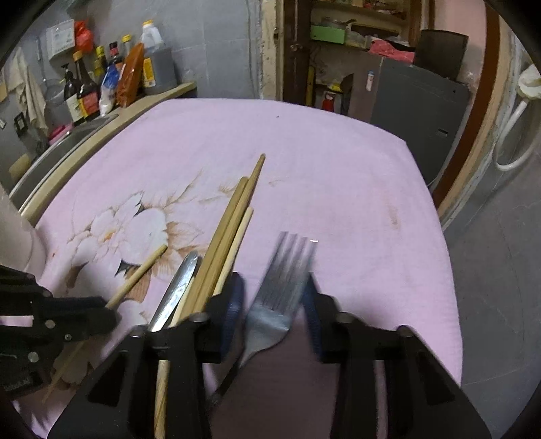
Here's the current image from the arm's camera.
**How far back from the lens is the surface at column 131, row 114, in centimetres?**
35.3 centimetres

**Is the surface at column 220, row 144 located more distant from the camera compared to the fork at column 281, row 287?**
yes

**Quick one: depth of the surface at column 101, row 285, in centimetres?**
11.1 centimetres

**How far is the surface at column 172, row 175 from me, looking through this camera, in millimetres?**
183 millimetres

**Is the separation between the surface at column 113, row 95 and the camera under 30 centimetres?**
no

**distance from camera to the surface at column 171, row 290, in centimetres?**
11.6 centimetres

